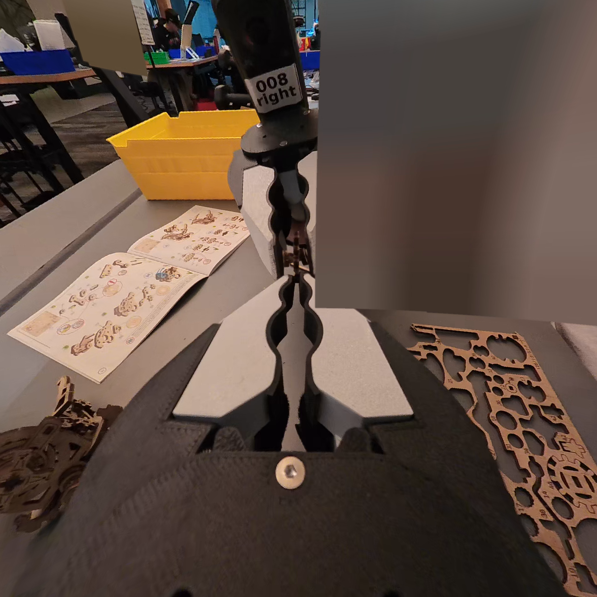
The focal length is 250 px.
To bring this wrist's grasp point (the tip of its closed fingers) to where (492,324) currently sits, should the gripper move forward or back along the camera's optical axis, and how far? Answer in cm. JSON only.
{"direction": "forward", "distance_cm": 9.4}

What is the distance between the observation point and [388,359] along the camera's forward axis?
80mm

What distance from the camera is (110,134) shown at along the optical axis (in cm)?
369.5

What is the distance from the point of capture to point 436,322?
25.1cm

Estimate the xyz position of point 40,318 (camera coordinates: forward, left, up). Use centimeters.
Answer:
(27.0, 27.8, -2.2)

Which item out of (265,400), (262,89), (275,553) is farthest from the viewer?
(262,89)

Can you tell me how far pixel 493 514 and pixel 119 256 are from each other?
40.2 centimetres

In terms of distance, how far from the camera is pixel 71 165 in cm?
193.0

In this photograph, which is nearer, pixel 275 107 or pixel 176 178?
pixel 275 107

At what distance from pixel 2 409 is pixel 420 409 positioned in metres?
0.31

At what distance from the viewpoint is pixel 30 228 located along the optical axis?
0.41 meters

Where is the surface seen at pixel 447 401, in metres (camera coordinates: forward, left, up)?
(0.068, -0.040, -0.028)

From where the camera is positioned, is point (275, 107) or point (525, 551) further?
point (275, 107)

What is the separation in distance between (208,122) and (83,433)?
1.975ft

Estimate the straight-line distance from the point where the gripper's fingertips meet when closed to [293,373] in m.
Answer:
0.10

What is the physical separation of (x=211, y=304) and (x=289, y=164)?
16.5cm

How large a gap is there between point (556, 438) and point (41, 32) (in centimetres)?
260.9

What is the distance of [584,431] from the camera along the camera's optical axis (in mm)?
179

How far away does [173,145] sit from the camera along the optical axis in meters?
0.39

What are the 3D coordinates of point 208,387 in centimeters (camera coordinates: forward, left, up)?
(7.2, 2.6, -2.6)

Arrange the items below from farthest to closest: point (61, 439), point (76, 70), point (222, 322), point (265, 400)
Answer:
point (76, 70)
point (61, 439)
point (222, 322)
point (265, 400)

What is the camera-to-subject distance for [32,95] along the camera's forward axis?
426.7 cm

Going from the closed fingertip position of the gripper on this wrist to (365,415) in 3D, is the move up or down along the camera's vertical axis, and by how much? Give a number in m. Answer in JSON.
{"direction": "down", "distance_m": 0.044}

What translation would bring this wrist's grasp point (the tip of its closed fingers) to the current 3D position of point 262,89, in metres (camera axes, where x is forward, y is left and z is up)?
(0.040, 0.027, 0.146)

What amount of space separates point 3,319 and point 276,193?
0.33 metres

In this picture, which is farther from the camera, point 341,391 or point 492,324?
point 492,324

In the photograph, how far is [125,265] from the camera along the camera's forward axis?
316mm
